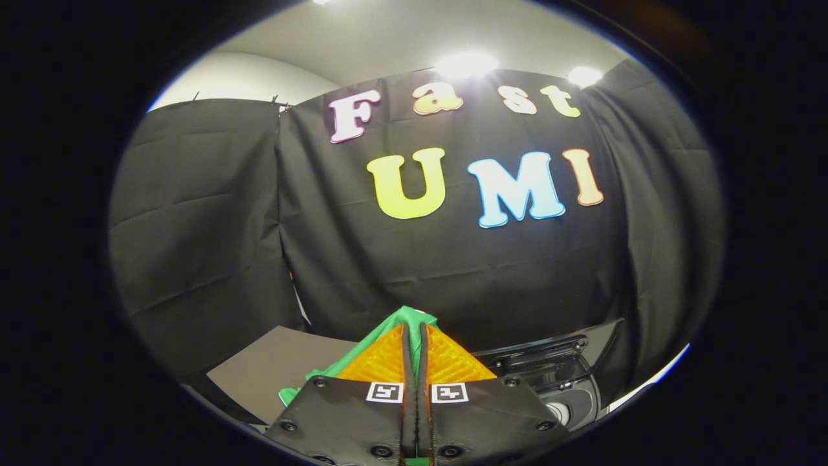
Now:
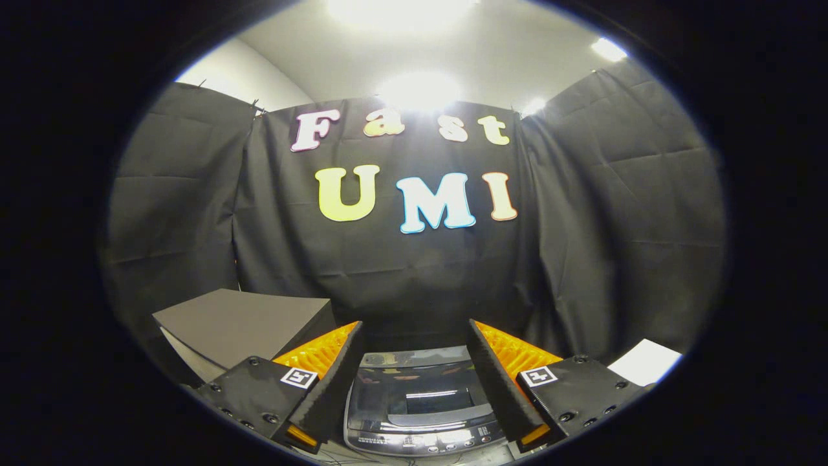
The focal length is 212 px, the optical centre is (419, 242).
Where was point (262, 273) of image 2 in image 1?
[323, 284]
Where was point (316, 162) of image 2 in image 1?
[365, 152]
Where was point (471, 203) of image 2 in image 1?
[557, 187]
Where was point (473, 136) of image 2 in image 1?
[541, 107]
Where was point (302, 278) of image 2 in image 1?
[369, 287]
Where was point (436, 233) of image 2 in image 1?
[521, 226]
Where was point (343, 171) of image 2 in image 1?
[400, 158]
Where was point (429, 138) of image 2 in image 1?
[495, 111]
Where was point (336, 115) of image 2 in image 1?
[376, 96]
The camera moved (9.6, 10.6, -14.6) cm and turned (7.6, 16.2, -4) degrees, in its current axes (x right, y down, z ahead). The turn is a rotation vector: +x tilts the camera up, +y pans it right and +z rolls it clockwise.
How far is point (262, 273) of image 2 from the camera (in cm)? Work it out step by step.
In image 1: (323, 284)
Lens distortion: too large to triangulate
Depth by eye: about 83.2 cm
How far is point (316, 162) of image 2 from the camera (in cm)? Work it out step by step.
In image 1: (365, 152)
Lens distortion: too large to triangulate
Depth by eye: about 94.5 cm
